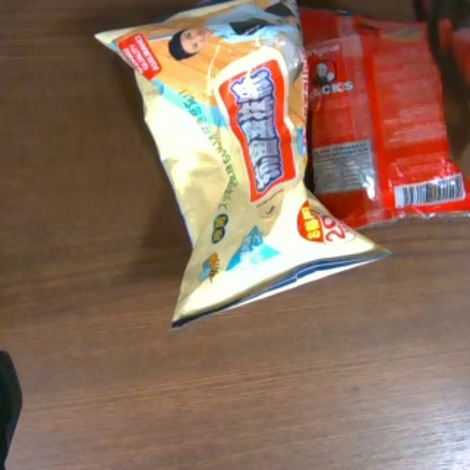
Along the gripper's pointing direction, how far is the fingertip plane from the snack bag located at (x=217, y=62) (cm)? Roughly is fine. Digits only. 22
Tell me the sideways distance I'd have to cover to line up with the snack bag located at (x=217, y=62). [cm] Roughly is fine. 2 to the left
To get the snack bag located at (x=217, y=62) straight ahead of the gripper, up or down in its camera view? up
